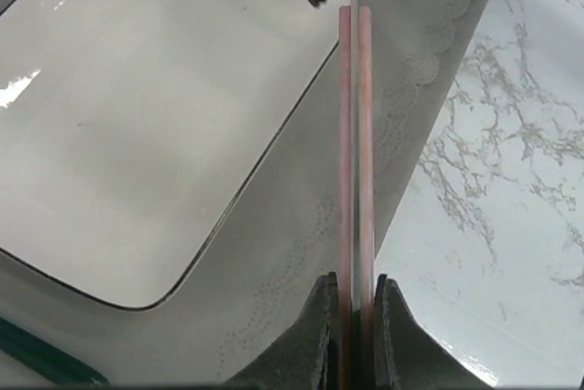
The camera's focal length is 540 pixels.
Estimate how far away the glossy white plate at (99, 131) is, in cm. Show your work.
True span ≈ 15.6 cm
Edges: (10, 7), (252, 169)
Apparent span = √((252 − 10)² + (169 − 7)²) = 291 px
Depth = focal length × true span ÷ apparent span = 540 × 15.6 ÷ 291 = 28.9 cm
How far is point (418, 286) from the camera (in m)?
0.361
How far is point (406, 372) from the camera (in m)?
0.083
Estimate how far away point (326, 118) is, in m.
0.356
